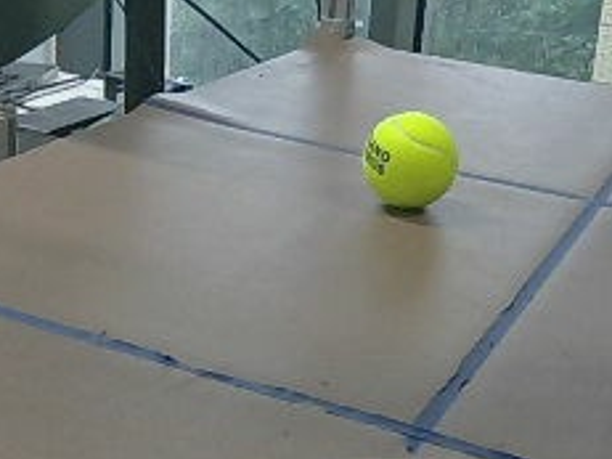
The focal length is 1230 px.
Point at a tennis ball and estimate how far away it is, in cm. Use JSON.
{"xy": [409, 149], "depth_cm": 85.2}
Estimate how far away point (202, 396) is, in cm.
59.4
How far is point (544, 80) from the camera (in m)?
1.32
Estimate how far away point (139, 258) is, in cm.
75.3
